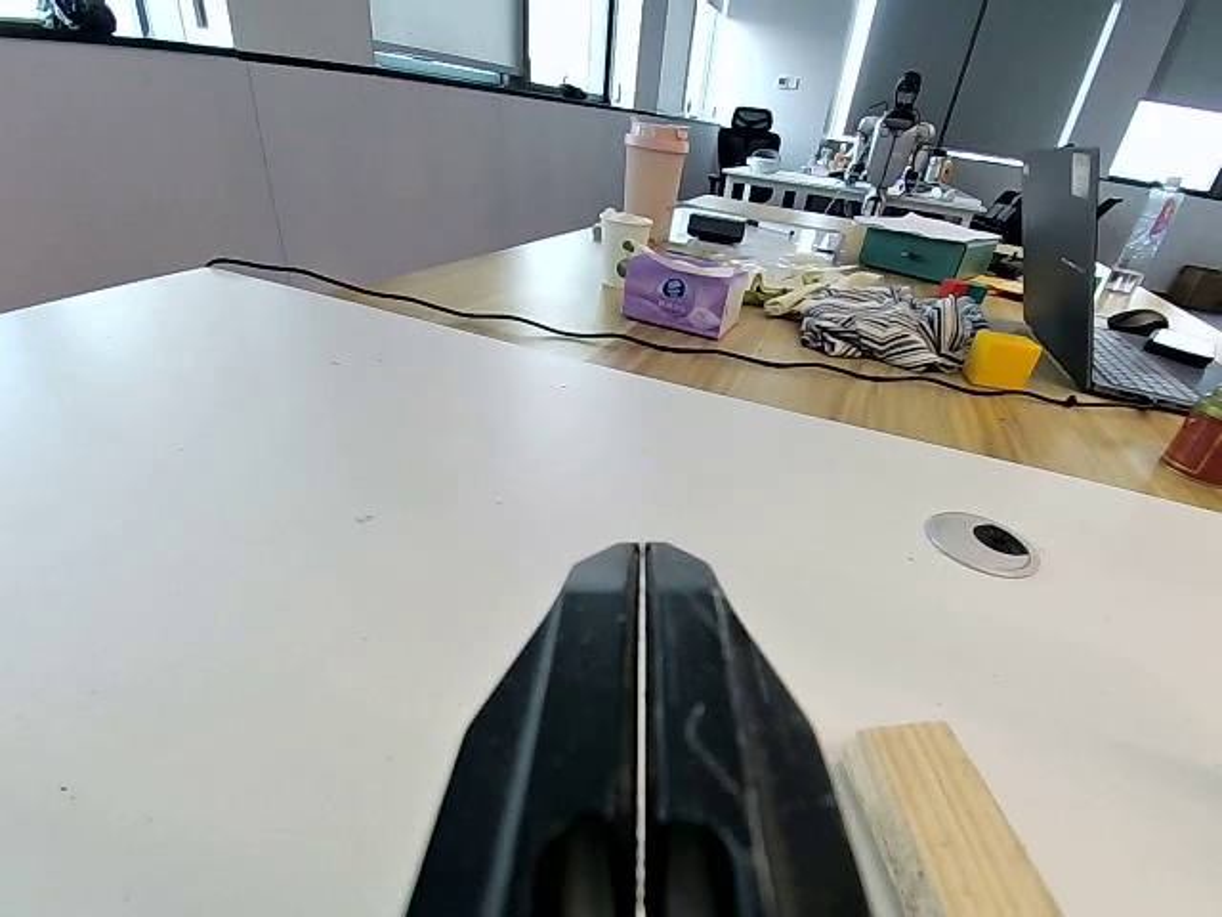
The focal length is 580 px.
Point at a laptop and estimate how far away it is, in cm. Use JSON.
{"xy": [1110, 363], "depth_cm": 67.5}
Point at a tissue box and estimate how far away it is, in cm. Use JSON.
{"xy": [673, 291], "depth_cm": 64.8}
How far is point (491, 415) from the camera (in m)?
0.388
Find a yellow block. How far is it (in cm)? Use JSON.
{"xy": [1003, 362], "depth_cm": 59.5}
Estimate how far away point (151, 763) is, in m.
0.178
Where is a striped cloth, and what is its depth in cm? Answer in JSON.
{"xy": [881, 323], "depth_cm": 64.4}
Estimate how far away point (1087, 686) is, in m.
0.246
